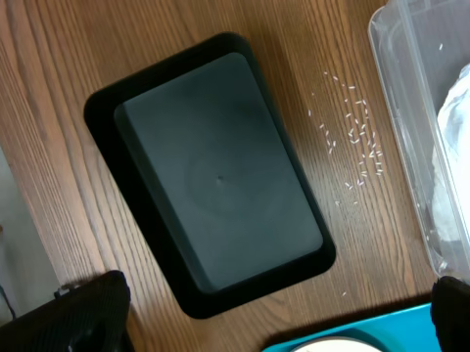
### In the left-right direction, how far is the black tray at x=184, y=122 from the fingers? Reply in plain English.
That's 112 mm to the left.

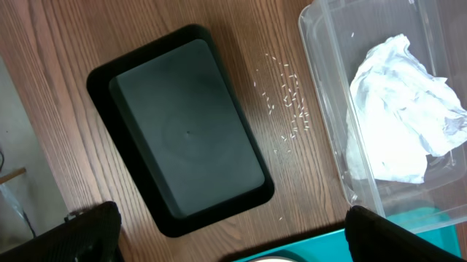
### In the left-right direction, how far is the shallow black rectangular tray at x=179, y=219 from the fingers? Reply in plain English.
That's 91 mm to the left.

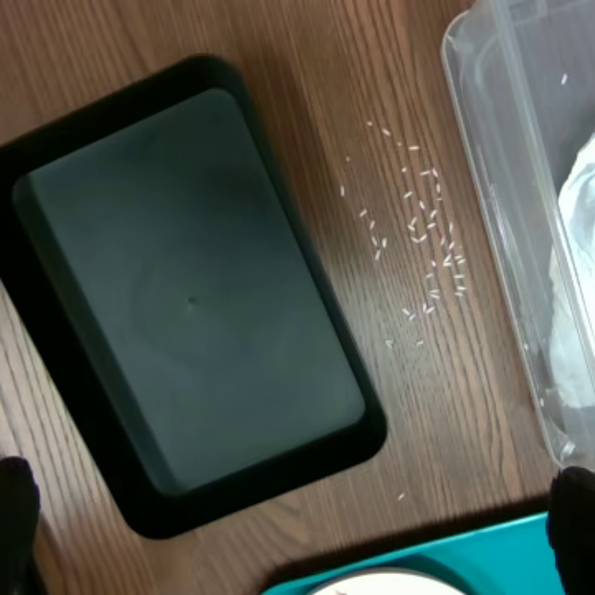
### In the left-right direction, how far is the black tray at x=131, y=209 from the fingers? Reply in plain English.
That's 112 mm to the left.

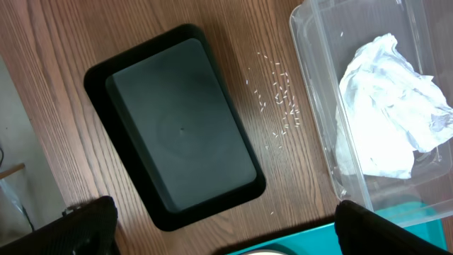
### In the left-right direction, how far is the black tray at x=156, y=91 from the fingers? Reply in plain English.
That's 111 mm to the left.

